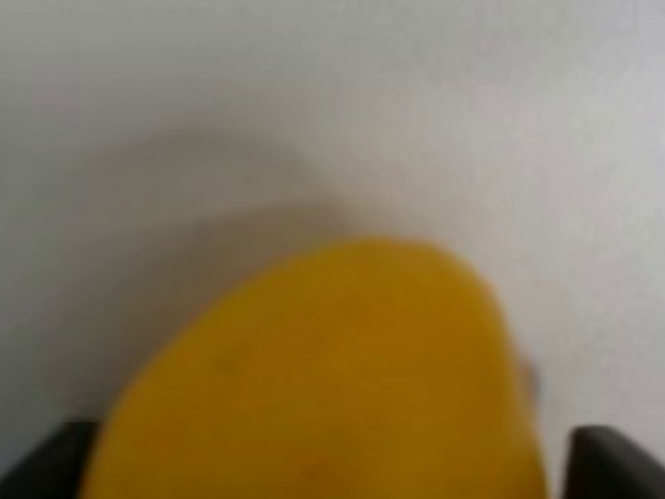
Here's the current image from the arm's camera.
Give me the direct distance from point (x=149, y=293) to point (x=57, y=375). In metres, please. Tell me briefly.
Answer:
Straight-line distance, point (x=149, y=293) to point (x=57, y=375): 0.018 metres.
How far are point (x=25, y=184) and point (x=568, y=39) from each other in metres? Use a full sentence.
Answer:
Measured in 3D, the distance from point (x=25, y=184) to point (x=568, y=39) is 0.072 metres.
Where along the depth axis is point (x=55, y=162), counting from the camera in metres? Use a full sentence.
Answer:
In camera coordinates, point (x=55, y=162) has a depth of 0.103 metres.
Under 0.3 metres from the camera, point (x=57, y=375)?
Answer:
yes
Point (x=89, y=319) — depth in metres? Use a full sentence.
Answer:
The image puts point (x=89, y=319) at a depth of 0.113 metres.
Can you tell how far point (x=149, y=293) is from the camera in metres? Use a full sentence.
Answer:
The camera sees point (x=149, y=293) at a depth of 0.113 metres.
